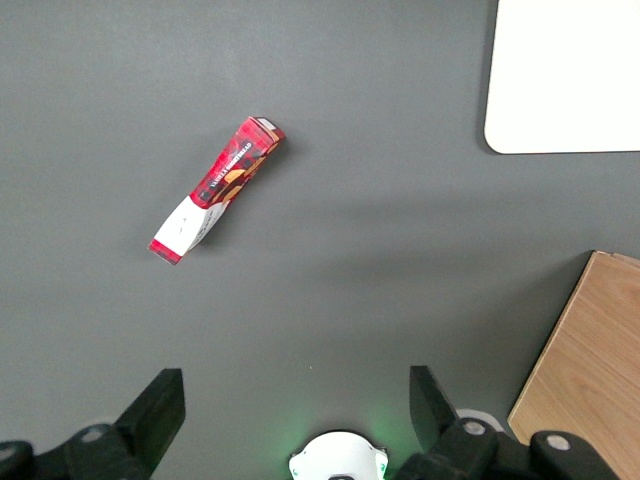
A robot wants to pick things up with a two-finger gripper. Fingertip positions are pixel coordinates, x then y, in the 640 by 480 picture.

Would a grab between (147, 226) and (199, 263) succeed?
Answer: No

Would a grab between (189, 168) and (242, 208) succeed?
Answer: Yes

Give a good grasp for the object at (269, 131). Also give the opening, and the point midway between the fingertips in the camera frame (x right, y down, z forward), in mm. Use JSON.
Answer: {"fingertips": [[196, 174], [233, 204]], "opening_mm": 57, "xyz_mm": [-132, -68, 476]}

